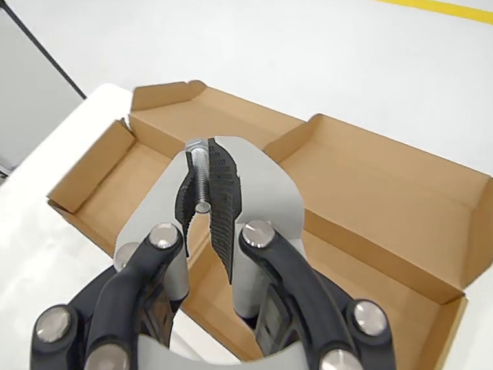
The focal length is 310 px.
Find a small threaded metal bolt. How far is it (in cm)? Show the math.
Position in the image: (196, 148)
Edges: (196, 140), (202, 212)
Size in the image = √((202 - 196)² + (212 - 140)²) = 72 px
Actual size ≈ 2.9 cm
Depth = focal length × actual size / size in the image = 310 × 2.9 / 72 = 12.5 cm
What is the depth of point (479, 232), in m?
0.41
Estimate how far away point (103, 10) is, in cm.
246.5
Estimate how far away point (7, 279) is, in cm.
59.0
